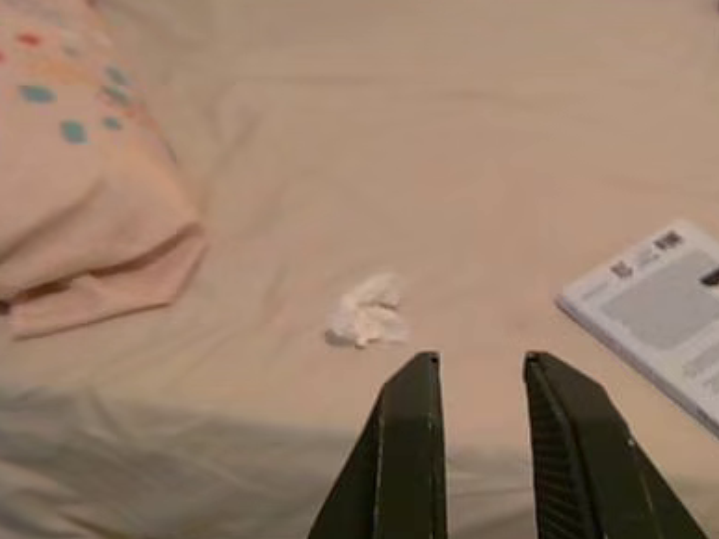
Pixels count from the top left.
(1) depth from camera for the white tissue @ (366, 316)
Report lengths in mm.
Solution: 576 millimeters, roughly.
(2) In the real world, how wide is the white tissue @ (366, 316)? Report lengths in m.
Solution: Around 0.051 meters across.
